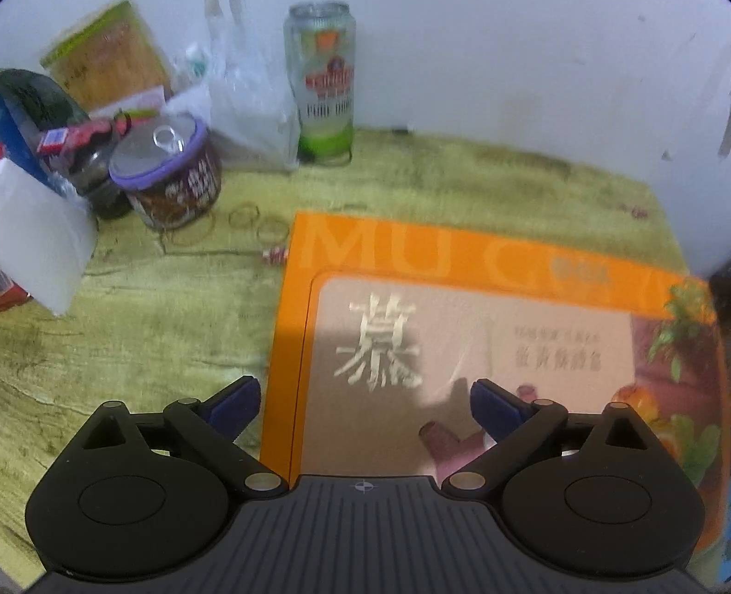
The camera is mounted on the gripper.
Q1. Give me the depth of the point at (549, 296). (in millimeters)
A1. 195 mm

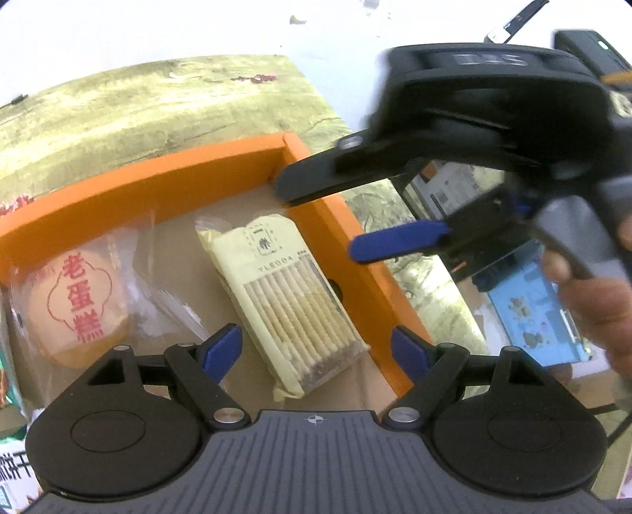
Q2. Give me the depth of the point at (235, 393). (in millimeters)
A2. 188 mm

